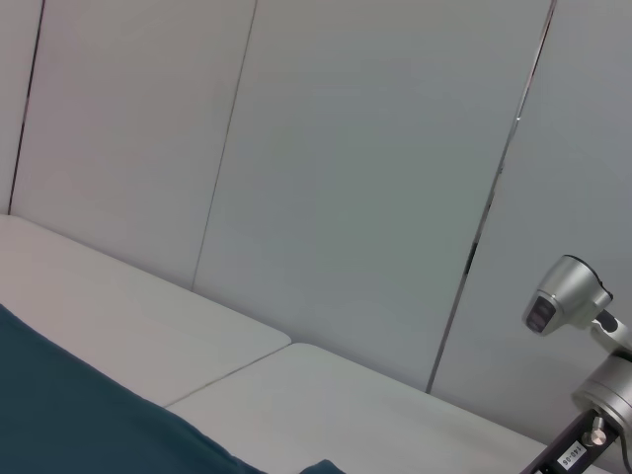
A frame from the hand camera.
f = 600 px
<question>Estimate the camera's range to pixel (358, 224). [m]</question>
<answer>roughly 0.819 m</answer>
<question>Pixel (397, 346) closer than 0.3 m to the lens?</question>
<answer>nope</answer>
<question>please estimate depth for the panelled wall at (346, 178)
[m]</question>
<answer>roughly 0.820 m</answer>
